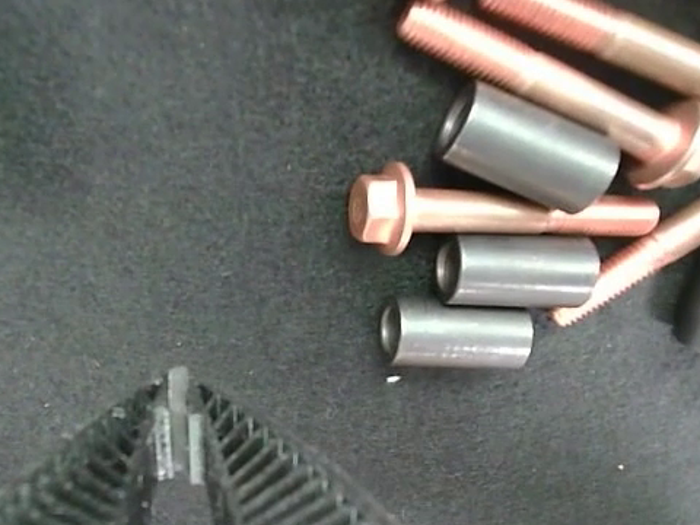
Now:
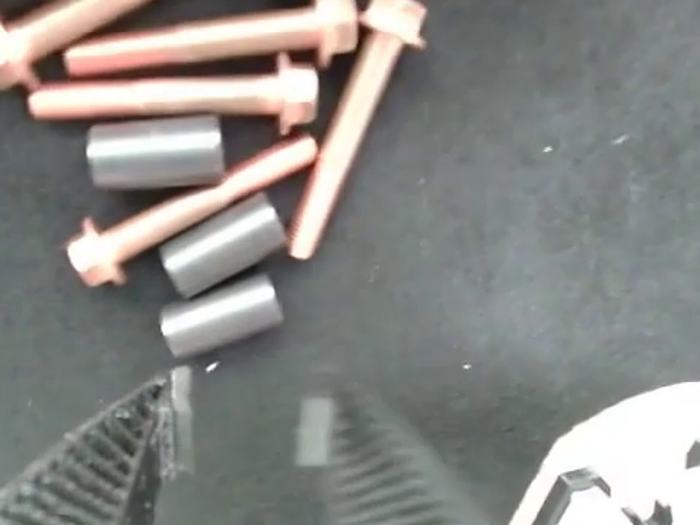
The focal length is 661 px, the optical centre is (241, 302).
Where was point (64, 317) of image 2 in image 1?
[276, 264]
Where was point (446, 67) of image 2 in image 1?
out of view
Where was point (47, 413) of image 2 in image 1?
[194, 360]
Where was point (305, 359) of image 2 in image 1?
[497, 410]
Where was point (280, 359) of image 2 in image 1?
[473, 401]
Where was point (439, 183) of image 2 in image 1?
out of view
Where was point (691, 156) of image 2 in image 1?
out of view
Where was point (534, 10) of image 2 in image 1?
out of view
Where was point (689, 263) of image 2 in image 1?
out of view
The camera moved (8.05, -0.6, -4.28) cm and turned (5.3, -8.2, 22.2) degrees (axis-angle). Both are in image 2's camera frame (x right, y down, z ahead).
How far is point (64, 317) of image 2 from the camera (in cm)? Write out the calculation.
Same point in image 1: (276, 264)
Lens distortion: small
Without the rotation = (276, 264) rotated by (-5.3, 8.2, -22.2) degrees = (364, 295)
Shift in x = 364 − 64 = 300 px
Pixels from centre = 364 − 241 = 123 px
Depth = (focal length × move right − pixels from centre × move ahead) / shift = (661 × 8.05 − 123 × (-4.28)) / 300 = (5321.05 − (-526.44)) / 300 = 5847.49 / 300 = 19.5 cm
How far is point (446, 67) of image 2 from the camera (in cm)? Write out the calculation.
Same point in image 1: out of view, so can't triangulate
Estimated depth ≈ 17.9 cm
